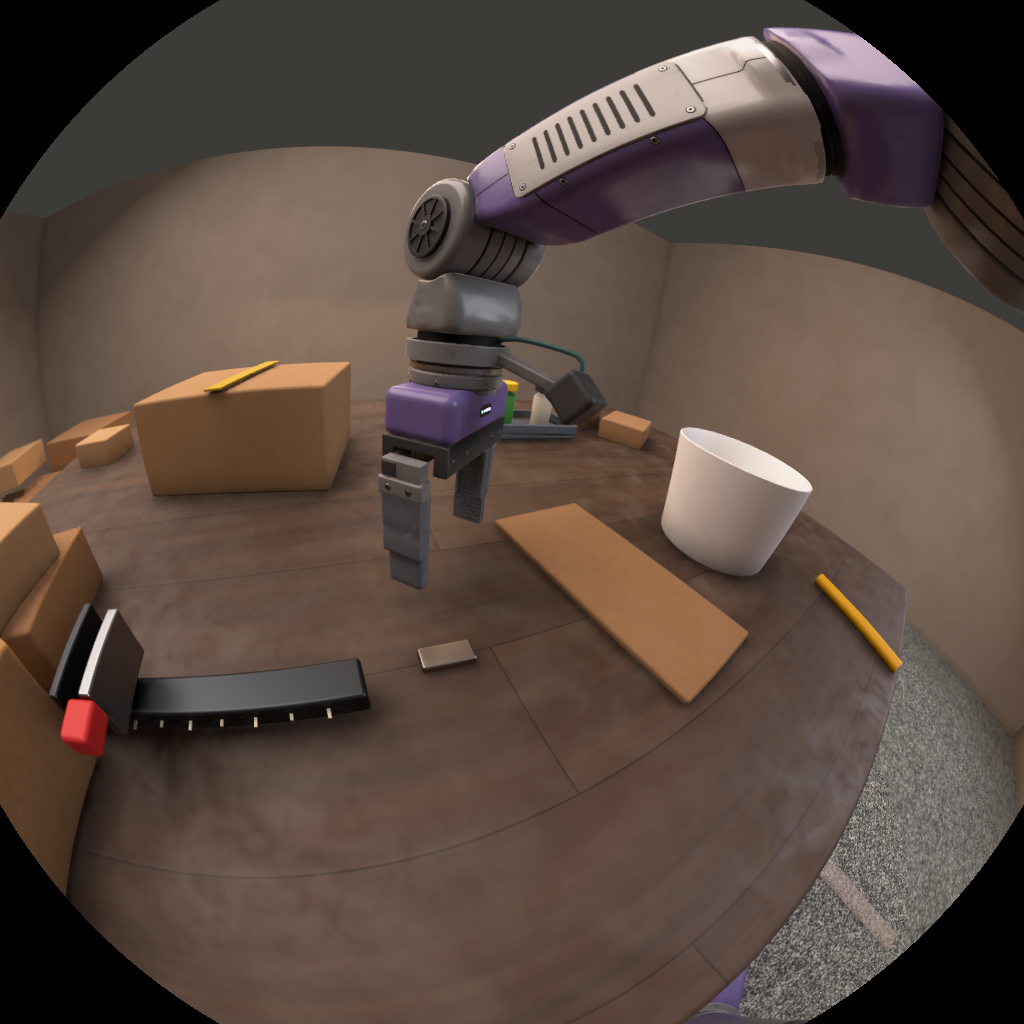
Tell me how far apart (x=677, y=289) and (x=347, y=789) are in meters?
4.37

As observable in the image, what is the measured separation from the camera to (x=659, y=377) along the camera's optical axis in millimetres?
3596

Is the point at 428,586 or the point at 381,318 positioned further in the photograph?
the point at 381,318

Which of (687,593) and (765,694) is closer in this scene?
(765,694)

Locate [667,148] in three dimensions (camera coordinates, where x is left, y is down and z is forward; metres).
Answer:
(-0.058, -0.136, 0.073)

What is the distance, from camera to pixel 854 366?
1.69 m

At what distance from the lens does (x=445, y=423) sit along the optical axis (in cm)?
19.0

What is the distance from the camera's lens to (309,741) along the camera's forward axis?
0.15 metres

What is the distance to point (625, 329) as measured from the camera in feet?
11.00

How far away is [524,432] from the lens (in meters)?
0.64

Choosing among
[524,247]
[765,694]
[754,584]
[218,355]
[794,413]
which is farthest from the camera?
[794,413]

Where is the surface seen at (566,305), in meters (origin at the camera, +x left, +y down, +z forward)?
(-0.515, -1.953, 2.947)

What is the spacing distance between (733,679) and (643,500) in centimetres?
31.6

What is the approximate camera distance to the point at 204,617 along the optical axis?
196mm

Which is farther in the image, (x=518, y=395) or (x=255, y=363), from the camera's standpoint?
(x=518, y=395)

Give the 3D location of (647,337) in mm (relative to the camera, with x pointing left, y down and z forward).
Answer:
(-1549, -1995, 3527)

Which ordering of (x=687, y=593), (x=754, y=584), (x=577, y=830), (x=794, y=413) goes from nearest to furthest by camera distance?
(x=577, y=830)
(x=687, y=593)
(x=754, y=584)
(x=794, y=413)

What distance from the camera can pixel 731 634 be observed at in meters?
0.26

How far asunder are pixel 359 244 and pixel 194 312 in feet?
4.50

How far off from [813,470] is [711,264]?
228.3cm

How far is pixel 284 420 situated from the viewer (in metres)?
0.33

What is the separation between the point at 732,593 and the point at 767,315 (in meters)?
3.40

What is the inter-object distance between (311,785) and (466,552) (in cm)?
24.1
